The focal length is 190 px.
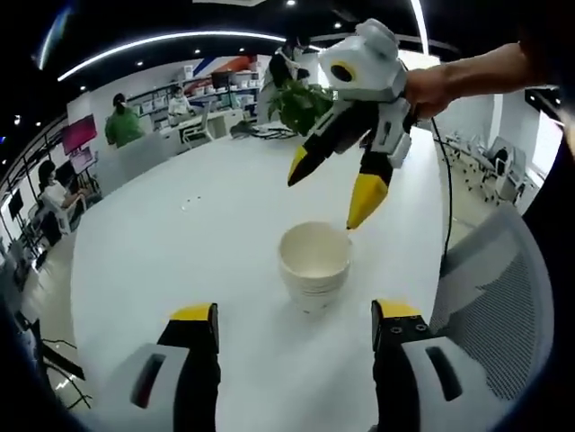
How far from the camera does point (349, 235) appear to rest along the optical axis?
0.35 m

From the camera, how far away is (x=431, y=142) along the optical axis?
0.97 metres

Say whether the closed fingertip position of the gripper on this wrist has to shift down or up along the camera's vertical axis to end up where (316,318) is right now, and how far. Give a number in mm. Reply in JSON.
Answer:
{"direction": "down", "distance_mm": 87}

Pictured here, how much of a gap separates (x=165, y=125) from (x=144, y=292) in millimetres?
4816

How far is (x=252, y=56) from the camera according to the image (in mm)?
4150

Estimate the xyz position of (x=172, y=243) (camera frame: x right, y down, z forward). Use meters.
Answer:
(-0.260, 0.059, 0.354)

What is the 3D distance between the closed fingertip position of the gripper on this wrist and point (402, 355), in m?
0.09

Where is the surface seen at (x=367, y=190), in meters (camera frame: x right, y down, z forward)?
(0.066, -0.023, 0.156)

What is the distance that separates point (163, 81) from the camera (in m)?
2.96

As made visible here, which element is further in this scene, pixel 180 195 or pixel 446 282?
pixel 180 195

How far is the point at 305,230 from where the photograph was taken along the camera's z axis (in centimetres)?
20.9

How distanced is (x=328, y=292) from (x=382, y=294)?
0.13m

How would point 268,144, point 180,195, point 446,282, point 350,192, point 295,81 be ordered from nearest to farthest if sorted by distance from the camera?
point 446,282 < point 350,192 < point 180,195 < point 295,81 < point 268,144

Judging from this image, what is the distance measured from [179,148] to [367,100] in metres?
2.76

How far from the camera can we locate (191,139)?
88.99 inches

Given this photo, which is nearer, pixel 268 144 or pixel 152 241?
pixel 152 241

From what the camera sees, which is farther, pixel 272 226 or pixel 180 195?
pixel 180 195

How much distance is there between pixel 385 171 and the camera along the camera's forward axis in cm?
15.2

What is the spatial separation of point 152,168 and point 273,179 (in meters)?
0.75

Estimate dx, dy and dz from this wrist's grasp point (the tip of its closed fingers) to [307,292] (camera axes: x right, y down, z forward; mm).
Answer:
(18, 25, 54)

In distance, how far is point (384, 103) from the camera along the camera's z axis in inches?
6.04

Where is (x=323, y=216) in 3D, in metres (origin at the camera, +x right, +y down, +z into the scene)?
(0.067, 0.000, 0.404)

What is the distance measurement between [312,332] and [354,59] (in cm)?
30.8

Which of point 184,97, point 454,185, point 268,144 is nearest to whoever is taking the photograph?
point 268,144

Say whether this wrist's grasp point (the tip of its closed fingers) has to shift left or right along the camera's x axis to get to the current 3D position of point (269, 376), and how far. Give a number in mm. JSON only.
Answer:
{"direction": "left", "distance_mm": 25}

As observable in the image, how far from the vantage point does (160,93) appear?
3049 mm

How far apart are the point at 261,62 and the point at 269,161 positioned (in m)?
5.67
